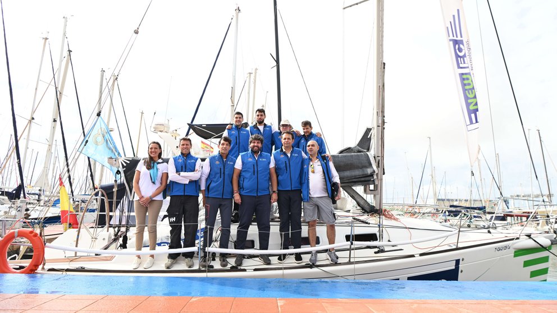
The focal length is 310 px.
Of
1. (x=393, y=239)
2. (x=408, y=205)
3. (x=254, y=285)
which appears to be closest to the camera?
(x=254, y=285)

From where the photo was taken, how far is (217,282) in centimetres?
361

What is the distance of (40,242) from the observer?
3.88 metres

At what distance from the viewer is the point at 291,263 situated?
4.62 metres

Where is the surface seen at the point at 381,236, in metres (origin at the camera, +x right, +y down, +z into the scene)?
(1.84, 1.44, 5.53)

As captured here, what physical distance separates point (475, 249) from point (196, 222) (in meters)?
4.70

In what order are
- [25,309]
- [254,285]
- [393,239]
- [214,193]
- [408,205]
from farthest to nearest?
[408,205] → [393,239] → [214,193] → [254,285] → [25,309]

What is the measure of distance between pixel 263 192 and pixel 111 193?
555cm

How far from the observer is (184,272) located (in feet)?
13.6

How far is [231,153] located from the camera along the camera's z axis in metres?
5.68

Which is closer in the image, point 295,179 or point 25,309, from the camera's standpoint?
point 25,309

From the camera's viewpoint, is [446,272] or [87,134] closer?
[446,272]

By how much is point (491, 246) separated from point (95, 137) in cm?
795

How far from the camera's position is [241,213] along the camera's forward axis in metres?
4.81

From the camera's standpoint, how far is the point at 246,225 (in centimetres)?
477

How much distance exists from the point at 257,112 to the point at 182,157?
1644 mm

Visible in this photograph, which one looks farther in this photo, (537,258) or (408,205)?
(408,205)

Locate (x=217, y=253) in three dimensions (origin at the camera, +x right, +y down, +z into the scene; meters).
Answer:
(-0.98, 1.57, 5.01)

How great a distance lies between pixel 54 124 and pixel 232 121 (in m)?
12.4

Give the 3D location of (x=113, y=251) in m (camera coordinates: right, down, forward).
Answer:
(-2.13, 1.22, 4.01)

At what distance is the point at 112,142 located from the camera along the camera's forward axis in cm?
674

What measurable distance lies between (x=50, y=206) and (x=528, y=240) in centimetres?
1030

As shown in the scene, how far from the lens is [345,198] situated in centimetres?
776
